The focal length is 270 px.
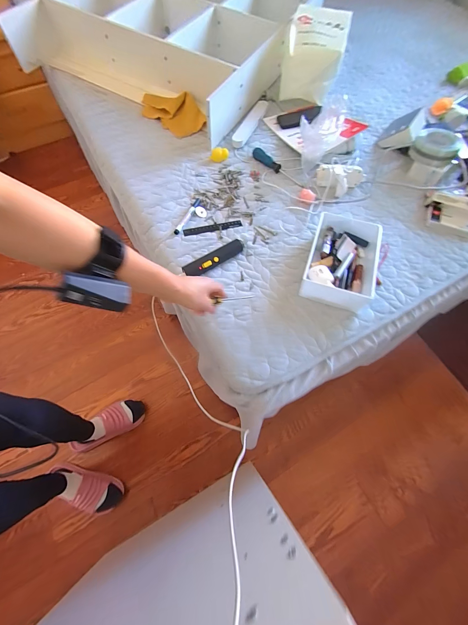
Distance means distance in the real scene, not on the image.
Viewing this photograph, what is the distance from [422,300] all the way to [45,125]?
5.849 ft

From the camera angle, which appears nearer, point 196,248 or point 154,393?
point 196,248

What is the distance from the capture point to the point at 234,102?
0.870 meters

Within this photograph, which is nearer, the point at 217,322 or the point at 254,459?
the point at 217,322

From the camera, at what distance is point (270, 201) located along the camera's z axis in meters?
0.759

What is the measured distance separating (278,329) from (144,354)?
2.073 ft

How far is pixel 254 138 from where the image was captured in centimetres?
87.7

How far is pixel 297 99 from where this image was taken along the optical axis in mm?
926

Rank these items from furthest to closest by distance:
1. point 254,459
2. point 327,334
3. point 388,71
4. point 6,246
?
point 388,71, point 254,459, point 327,334, point 6,246

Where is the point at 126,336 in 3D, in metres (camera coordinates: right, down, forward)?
(-0.419, 0.092, 1.036)

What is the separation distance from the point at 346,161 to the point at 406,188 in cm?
19.0

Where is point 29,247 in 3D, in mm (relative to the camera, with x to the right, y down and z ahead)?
(-196, -62, 254)

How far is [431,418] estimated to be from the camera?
0.950m

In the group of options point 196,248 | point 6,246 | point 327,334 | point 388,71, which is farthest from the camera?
point 388,71

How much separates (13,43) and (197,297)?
1301 mm

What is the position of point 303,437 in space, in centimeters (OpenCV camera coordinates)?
(24.0, 42.8, 90.8)

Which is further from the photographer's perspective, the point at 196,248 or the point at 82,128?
the point at 82,128

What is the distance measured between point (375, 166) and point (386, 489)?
1010mm

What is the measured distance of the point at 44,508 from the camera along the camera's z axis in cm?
81.4

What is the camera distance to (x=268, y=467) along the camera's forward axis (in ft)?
2.854

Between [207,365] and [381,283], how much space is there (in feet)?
1.486

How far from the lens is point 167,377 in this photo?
3.176 ft

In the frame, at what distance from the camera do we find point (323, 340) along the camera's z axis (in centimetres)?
56.0
